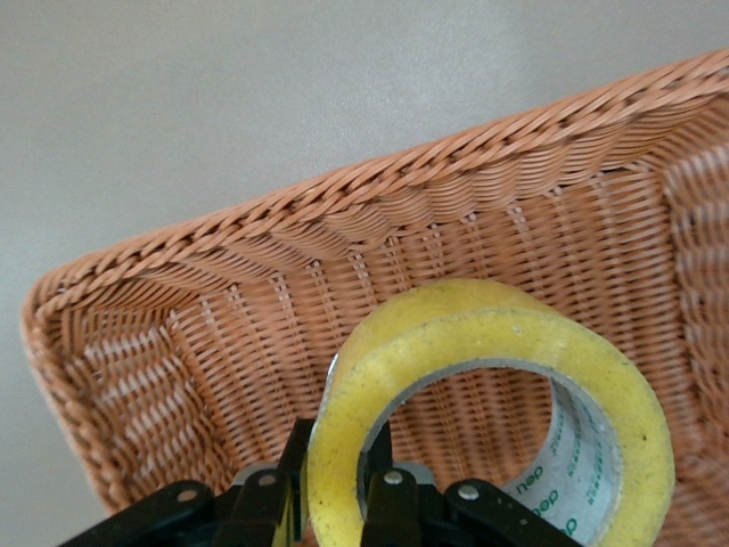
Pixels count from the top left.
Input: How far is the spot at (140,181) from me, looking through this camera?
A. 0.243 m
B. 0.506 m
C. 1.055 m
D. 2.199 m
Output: A. 0.243 m
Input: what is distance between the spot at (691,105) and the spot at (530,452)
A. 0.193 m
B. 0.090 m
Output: A. 0.193 m
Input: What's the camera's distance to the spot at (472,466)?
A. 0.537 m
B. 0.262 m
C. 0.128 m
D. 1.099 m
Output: B. 0.262 m
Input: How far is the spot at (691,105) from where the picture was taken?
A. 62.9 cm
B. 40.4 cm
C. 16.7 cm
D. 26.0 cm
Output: C. 16.7 cm
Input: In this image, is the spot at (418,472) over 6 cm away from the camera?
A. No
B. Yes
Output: B. Yes
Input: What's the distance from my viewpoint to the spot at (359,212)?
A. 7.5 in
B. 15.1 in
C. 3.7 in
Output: A. 7.5 in
